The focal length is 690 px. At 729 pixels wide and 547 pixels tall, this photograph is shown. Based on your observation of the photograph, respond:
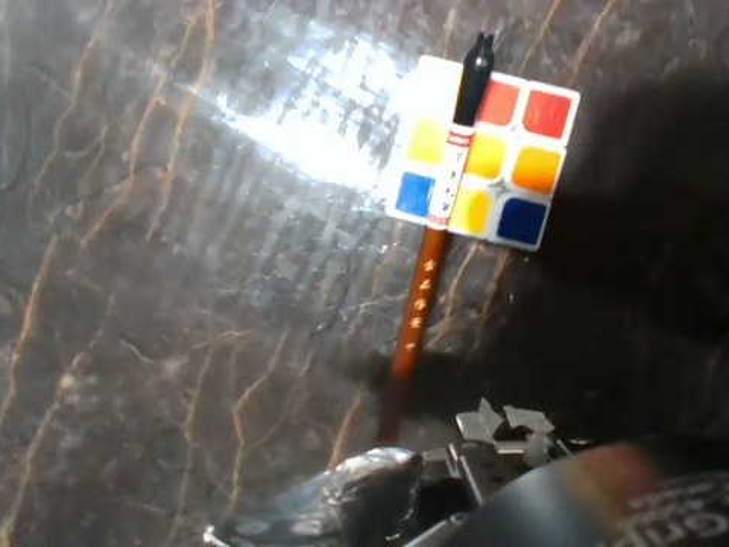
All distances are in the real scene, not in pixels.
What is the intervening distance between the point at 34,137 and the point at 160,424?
134 millimetres

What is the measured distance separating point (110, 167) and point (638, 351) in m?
0.238

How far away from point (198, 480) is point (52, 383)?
7.7 cm

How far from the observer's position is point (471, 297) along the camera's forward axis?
294mm

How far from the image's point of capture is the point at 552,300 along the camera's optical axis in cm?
29.3

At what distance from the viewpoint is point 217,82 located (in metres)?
0.286

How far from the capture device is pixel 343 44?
0.926ft

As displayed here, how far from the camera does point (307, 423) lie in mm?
306

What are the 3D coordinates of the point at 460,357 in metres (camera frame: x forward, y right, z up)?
(0.299, 0.042, -0.037)

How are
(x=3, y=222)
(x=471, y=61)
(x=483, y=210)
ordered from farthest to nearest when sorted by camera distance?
(x=3, y=222), (x=483, y=210), (x=471, y=61)

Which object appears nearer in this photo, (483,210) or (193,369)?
(483,210)

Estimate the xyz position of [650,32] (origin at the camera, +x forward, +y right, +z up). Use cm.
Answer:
(27.6, 11.5, 9.7)

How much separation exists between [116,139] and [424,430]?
0.181m

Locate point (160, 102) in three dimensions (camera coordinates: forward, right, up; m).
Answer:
(0.289, -0.085, 0.071)

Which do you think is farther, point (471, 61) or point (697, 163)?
point (697, 163)

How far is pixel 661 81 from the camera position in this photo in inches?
10.95

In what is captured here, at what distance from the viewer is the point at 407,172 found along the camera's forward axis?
0.233 meters

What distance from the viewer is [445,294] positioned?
0.967 ft

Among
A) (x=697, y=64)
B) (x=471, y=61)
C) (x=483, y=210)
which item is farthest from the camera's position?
(x=697, y=64)

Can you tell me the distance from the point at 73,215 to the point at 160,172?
1.65 inches

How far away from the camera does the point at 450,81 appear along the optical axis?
0.227 metres
